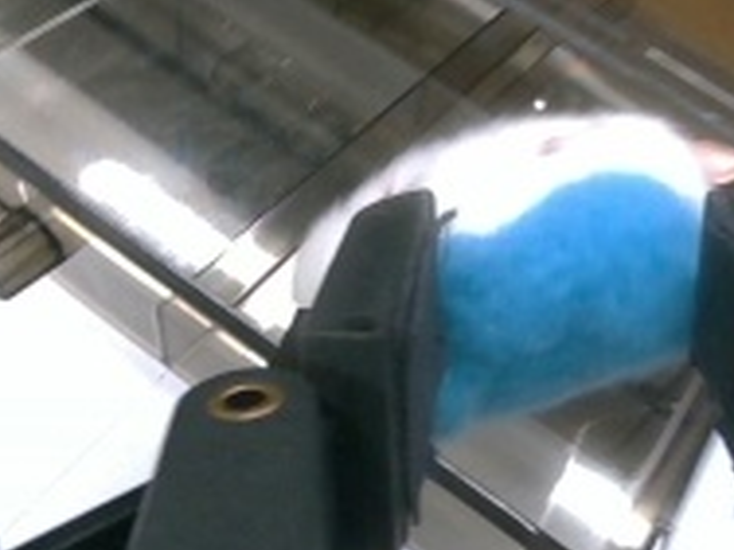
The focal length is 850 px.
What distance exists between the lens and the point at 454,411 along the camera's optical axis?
0.10 m

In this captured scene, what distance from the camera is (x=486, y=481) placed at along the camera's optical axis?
0.678ft

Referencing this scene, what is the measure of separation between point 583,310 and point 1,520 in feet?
0.47

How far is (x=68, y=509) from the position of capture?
0.19 m

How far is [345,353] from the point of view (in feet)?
0.25

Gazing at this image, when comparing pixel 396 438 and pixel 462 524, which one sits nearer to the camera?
pixel 396 438

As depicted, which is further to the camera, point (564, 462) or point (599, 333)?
point (564, 462)

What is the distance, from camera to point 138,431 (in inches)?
8.03

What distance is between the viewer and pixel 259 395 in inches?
2.97

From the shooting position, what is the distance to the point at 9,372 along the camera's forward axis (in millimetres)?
208

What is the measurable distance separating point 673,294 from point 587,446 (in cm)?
12.7

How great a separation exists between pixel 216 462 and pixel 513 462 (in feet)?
0.51

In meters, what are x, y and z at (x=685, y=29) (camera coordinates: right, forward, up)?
(0.096, 0.242, 0.074)

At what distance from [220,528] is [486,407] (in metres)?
0.05

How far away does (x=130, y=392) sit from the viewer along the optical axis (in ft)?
0.69

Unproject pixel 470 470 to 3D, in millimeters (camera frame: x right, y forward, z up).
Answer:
(26, 207, -48)

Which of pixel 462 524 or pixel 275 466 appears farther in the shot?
pixel 462 524
